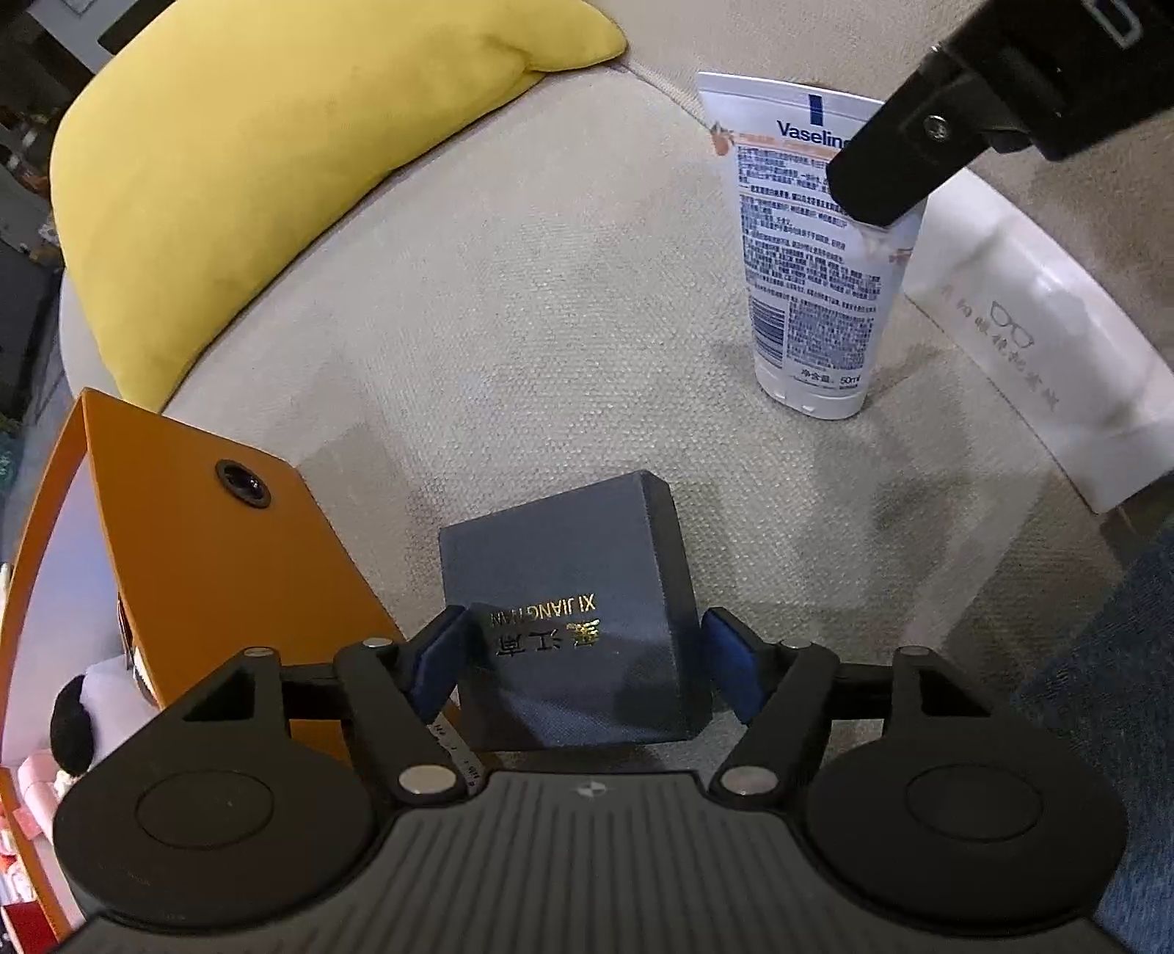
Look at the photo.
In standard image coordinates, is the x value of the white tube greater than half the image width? yes
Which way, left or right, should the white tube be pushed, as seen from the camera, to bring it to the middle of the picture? left
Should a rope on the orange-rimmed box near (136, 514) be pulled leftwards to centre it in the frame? no
